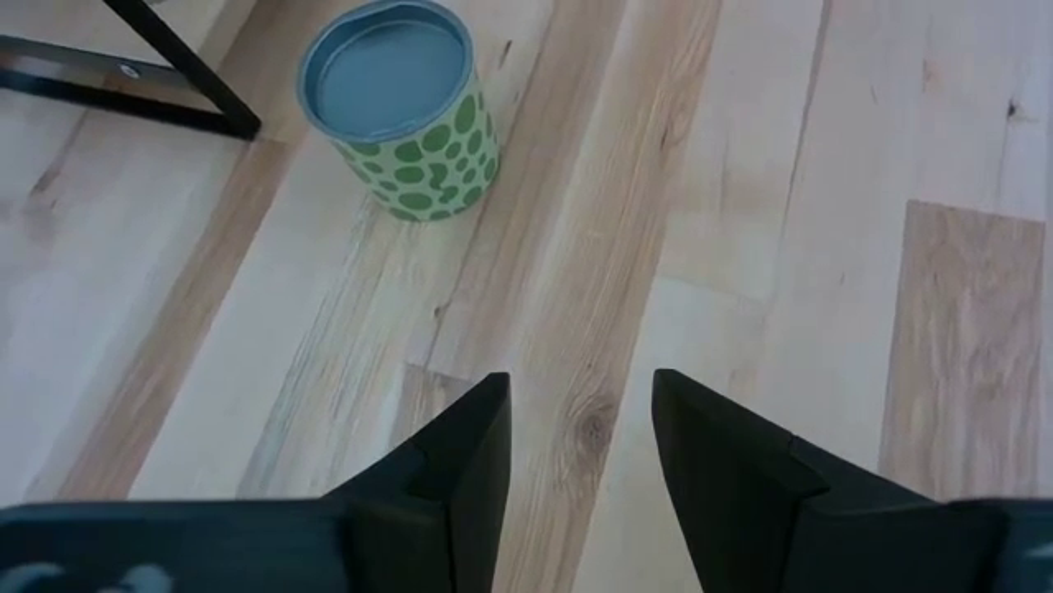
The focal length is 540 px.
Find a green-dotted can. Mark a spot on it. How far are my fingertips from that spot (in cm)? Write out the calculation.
Where the fingertips would meet: at (581, 395), depth ≈ 11.0 cm
Green-dotted can: at (392, 101), depth ≈ 19.0 cm
Forward = object depth - fingertip depth = 19.0 - 11.0 = 8.0 cm
Right of the fingertips ≈ -6.0 cm
Down from the fingertips ≈ -9.1 cm
Straight-line distance = √(forward² + right² + down²) = √(8.0² + (-6.0)² + (-9.1)²) = 13.5 cm
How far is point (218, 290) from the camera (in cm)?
23.5
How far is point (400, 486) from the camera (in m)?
0.06
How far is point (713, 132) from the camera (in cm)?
22.8
